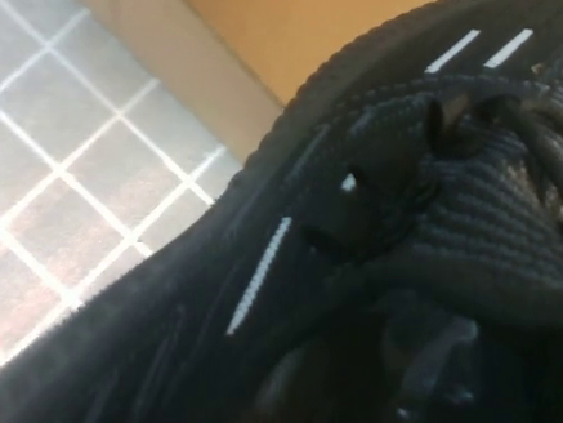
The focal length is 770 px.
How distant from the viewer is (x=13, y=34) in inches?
15.13

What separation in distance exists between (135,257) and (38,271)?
1.77 inches

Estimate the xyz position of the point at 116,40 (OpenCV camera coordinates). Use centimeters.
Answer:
(-8.3, -8.6, 39.1)

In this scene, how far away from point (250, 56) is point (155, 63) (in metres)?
0.050

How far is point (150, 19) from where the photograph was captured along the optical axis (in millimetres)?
314

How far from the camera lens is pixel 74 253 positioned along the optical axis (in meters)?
0.373

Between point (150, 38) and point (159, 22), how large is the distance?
1.17 inches

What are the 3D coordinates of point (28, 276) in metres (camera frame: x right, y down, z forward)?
(-0.118, 0.030, 0.368)

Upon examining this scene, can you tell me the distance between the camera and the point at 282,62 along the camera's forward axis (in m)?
0.390

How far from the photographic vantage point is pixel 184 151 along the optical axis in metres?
0.388

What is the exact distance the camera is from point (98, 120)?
384mm

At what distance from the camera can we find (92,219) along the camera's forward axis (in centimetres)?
37.7

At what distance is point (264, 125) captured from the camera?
30.1 centimetres

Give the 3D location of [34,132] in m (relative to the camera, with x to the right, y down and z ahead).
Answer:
(-0.120, -0.039, 0.379)

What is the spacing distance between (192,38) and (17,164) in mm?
134

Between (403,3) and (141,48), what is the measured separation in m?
0.141

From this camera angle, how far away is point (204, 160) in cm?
38.9

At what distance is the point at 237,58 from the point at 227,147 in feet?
0.393
